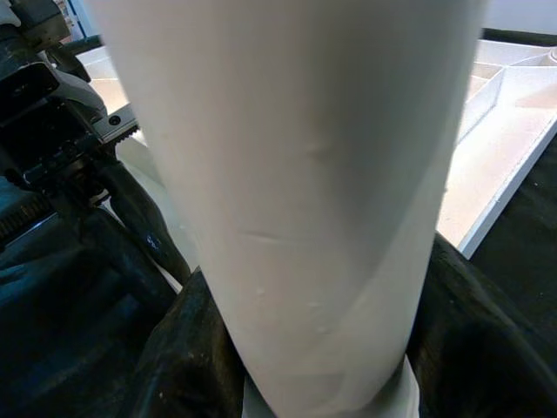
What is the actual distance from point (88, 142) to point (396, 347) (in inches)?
6.11

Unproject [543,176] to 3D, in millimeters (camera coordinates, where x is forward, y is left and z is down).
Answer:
(240, -181, -20)

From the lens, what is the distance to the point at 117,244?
6.29 inches

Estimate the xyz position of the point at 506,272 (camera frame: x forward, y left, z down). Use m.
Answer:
(0.191, -0.124, 0.036)

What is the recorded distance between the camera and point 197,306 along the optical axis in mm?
63

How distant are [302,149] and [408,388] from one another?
49 mm

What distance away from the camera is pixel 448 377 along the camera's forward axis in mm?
59

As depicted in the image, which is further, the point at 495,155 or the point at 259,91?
the point at 495,155

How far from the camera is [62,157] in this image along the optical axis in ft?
0.511

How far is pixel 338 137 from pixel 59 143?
0.148m

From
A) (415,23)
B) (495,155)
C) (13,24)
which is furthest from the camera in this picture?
(495,155)

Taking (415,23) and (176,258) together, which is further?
(176,258)

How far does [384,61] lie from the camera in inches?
1.82

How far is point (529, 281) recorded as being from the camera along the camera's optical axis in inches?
7.34

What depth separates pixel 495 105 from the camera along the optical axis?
301 millimetres

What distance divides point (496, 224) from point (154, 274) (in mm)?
196

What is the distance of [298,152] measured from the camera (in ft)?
0.170

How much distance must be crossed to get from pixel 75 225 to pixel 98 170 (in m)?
0.028

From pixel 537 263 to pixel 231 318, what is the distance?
0.203 metres

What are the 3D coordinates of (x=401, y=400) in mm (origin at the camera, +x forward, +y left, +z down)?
(66, -23, 37)

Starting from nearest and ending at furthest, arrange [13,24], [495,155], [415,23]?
[415,23] → [13,24] → [495,155]

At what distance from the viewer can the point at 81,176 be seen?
0.166 metres
